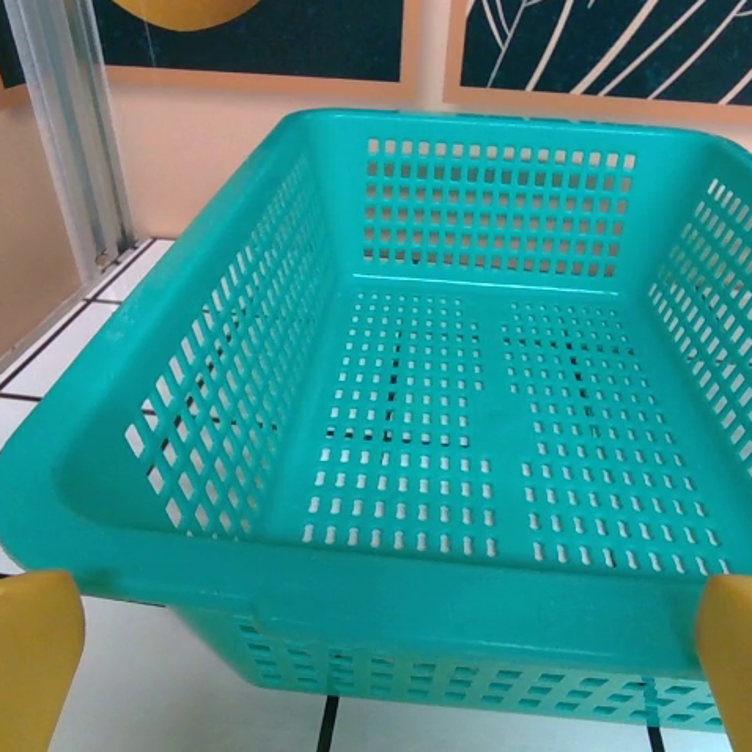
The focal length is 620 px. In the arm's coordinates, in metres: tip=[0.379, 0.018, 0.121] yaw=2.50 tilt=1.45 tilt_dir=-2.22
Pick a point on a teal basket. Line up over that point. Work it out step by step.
Teal basket: pixel (436, 422)
Going straight down, the gripper lands at: (385, 651)
Error right in the picture ~ 0.029 m
Error up in the picture ~ 0.178 m
Picture right, in the arm's axes = (cos(yaw), sin(yaw)) = (cos(2.50), sin(2.50)) = (-0.801, 0.598)
Picture up, in the arm's axes = (-sin(yaw), cos(yaw)) = (-0.598, -0.801)
Move = error right * picture right + error up * picture up = 0.029 * (-0.801, 0.598) + 0.178 * (-0.598, -0.801) = (-0.130, -0.125) m
Target = tip + move = (0.379, 0.018) + (-0.130, -0.125) = (0.249, -0.107) m
Length of the move = sqrt((-0.130)**2 + (-0.125)**2) = 0.180 m
Already lined up (within 0.02 m)? 0.180 >= 0.02, so no
